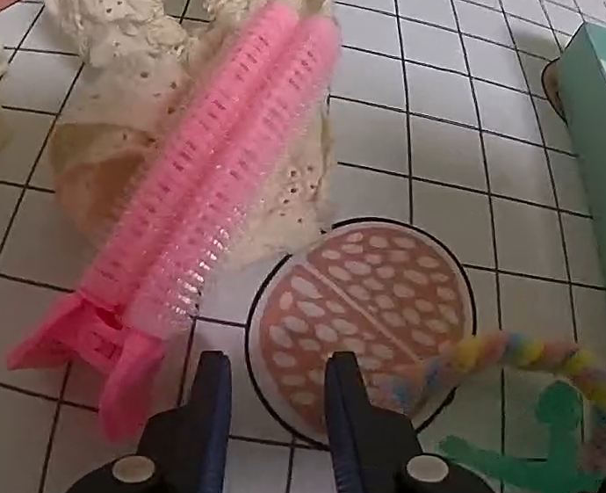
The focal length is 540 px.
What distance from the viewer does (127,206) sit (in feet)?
0.36

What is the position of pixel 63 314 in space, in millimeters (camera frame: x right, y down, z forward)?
(-49, 14, 103)

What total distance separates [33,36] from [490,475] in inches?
8.42

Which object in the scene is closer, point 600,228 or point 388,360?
point 388,360

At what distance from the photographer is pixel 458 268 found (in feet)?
0.53

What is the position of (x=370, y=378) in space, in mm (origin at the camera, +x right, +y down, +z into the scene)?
(18, 35, 139)

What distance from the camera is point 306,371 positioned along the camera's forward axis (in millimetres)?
137

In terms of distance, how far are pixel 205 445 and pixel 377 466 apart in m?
0.03

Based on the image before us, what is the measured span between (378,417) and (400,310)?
0.189 feet

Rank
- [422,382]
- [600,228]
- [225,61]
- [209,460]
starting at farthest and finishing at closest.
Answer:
[600,228] → [422,382] → [225,61] → [209,460]

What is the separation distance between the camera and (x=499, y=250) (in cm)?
16.8

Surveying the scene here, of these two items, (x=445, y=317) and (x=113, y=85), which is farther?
(x=445, y=317)

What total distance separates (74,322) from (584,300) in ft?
0.51

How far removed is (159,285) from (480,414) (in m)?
0.09

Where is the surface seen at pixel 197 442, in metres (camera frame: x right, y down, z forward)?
(-0.019, 0.036, 0.092)

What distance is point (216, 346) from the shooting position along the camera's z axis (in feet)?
0.44

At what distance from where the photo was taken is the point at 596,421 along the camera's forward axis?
0.14 meters

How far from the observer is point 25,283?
13.3cm

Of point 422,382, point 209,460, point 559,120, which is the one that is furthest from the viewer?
point 559,120

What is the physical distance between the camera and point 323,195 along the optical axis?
0.500ft

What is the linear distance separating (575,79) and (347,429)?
181 mm

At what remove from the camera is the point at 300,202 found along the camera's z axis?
0.15 m

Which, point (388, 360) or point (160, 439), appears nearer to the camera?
point (160, 439)
